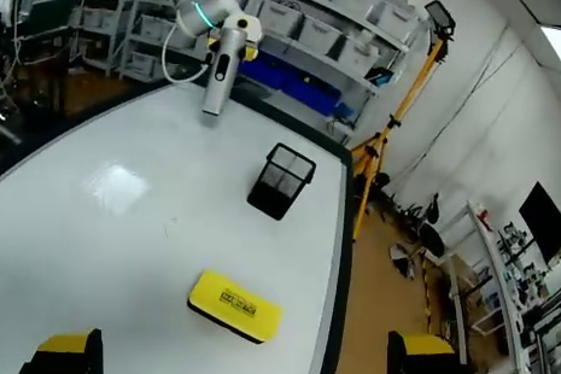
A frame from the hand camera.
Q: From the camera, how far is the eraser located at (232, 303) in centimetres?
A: 29.2
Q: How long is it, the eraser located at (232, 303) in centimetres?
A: 11.5
